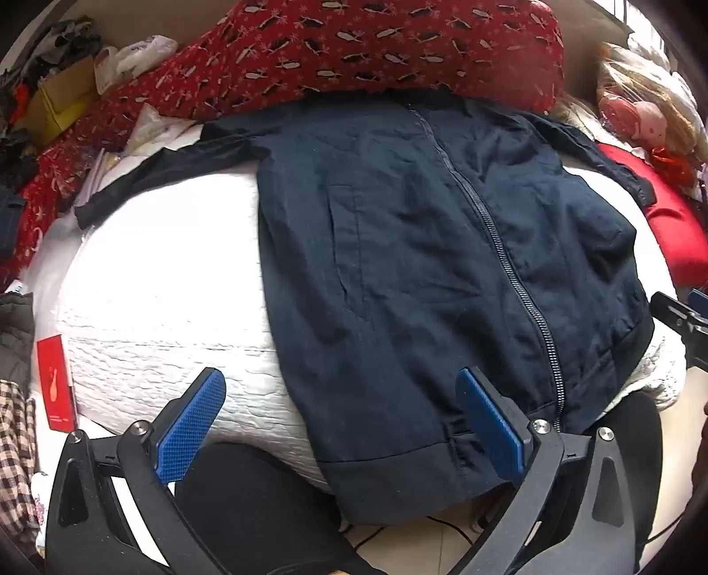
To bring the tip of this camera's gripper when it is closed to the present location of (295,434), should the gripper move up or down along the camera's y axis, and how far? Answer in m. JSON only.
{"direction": "down", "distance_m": 0.061}

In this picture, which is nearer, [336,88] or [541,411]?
[541,411]

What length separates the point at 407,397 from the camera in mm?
155

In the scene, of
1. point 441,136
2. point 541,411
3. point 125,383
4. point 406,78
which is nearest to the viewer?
point 541,411

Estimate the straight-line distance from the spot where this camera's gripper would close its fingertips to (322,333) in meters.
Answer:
0.050

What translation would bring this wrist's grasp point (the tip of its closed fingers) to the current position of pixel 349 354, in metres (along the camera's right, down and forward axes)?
(0.004, 0.005, 0.037)

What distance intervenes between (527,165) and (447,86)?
271 millimetres

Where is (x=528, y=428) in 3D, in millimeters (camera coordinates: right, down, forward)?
(56, 41, 60)

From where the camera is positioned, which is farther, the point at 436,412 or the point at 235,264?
the point at 235,264

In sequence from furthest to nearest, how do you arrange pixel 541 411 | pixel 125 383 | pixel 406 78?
1. pixel 406 78
2. pixel 125 383
3. pixel 541 411

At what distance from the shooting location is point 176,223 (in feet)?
0.944

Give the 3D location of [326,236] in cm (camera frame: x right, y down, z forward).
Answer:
(-1.4, -4.4, 21.4)

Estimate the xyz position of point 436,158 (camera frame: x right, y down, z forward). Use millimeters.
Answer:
(101, -144, 259)

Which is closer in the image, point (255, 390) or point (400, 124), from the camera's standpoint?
point (255, 390)

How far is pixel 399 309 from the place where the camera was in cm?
18.1

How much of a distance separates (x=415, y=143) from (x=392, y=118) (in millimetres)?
74

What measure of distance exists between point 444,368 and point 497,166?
0.247 meters

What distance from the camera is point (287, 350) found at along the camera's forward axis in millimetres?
179

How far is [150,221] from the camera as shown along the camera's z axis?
29.9 centimetres

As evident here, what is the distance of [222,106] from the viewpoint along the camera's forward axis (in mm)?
421

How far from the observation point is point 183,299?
8.98 inches

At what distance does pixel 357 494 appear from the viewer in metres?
0.136

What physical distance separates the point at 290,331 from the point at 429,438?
11.5 centimetres

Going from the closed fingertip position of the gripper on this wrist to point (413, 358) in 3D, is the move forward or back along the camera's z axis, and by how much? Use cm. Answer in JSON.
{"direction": "forward", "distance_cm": 3.5}

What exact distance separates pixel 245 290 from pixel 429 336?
15.7 cm

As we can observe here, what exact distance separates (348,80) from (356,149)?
0.868 ft

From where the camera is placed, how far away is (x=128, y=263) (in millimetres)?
265
